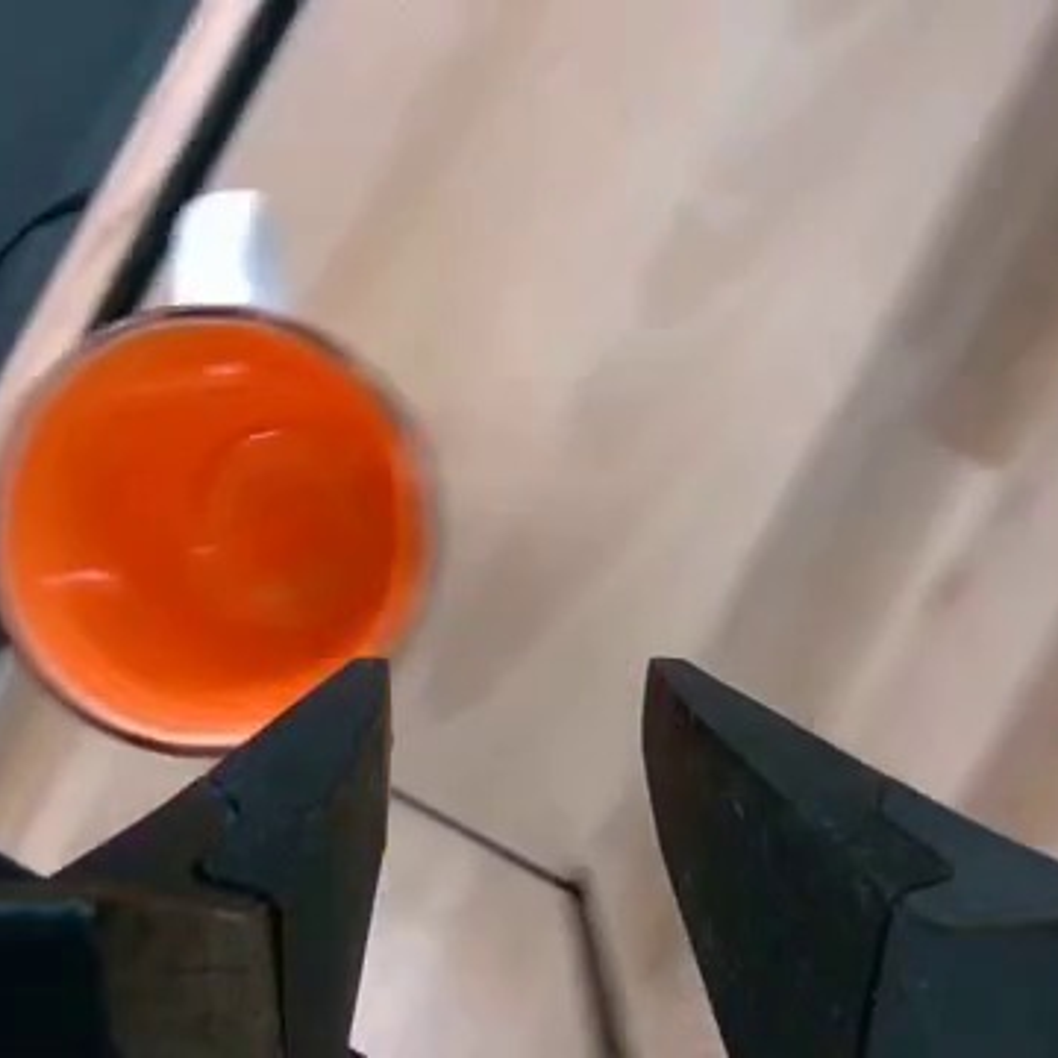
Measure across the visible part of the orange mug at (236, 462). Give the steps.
Physical size ≈ 8.3 cm
Edge pixels: (2, 617), (365, 378)
Apparent size = sqrt((365 - 2)^2 + (617 - 378)^2) = 435 px
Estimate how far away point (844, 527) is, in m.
0.33
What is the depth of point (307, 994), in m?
0.07
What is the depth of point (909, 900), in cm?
5.9
